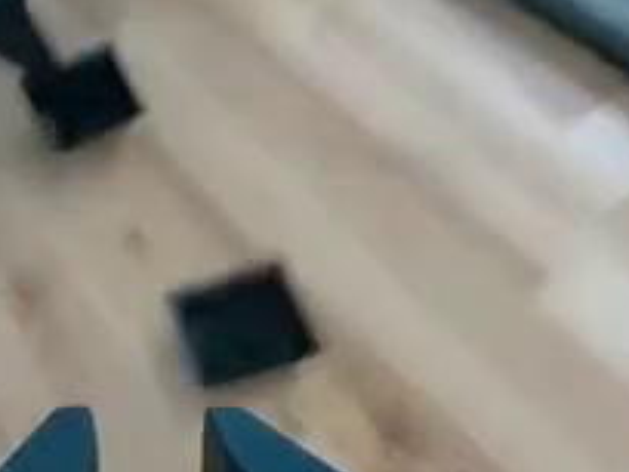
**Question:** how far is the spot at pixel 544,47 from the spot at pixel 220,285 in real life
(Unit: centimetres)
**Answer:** About 25.0 cm.

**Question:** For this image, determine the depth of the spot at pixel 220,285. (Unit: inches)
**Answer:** 20.7 in.

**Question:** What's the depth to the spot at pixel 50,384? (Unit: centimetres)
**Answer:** It's about 49.7 cm away.

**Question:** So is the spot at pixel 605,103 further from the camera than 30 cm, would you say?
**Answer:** Yes.

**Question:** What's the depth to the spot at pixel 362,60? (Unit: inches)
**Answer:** 25.2 in from the camera.

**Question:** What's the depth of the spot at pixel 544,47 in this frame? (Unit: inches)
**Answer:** 25.2 in or so.

